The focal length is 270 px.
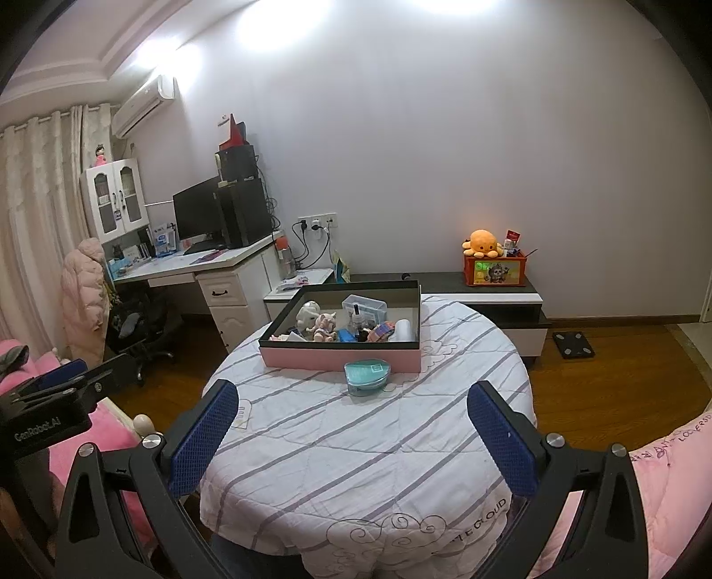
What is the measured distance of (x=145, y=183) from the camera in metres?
1.807

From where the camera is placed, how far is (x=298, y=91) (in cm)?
124.2

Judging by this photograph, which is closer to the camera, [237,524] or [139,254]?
[237,524]

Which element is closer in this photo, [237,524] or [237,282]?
[237,524]

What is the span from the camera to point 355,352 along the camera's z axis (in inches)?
16.99

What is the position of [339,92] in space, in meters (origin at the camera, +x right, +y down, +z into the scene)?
(-0.064, -1.194, 1.206)

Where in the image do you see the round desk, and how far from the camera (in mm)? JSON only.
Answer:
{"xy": [356, 467], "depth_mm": 287}

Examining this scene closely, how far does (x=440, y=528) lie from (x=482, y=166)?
1534mm

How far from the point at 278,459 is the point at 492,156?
157.0cm

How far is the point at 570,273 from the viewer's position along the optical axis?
4.272ft

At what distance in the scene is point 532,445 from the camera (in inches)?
2.43

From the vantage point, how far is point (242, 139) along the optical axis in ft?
4.247

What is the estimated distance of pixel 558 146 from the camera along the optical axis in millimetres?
1004

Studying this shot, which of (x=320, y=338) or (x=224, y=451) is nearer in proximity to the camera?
(x=224, y=451)

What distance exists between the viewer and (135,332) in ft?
5.008

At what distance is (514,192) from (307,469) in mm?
1567

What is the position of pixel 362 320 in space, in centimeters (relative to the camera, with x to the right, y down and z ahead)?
(2.1, 2.7, 50.3)

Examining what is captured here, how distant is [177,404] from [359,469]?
1619mm
